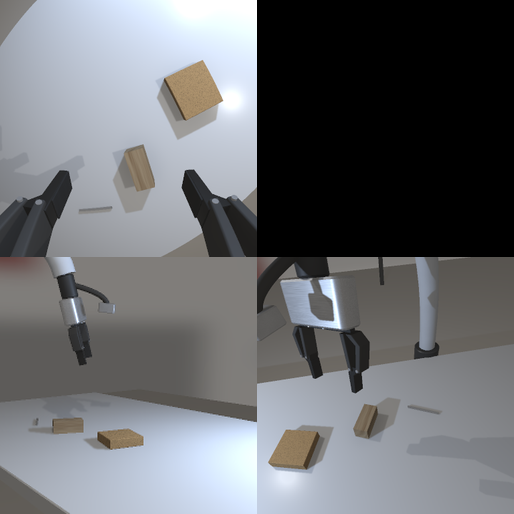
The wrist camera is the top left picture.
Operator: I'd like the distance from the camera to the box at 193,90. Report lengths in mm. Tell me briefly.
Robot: Around 273 mm.
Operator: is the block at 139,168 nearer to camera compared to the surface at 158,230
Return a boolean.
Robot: true
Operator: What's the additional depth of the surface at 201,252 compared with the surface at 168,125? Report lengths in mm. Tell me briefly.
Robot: About 754 mm further away.
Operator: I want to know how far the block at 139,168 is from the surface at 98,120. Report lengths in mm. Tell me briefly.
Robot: 124 mm
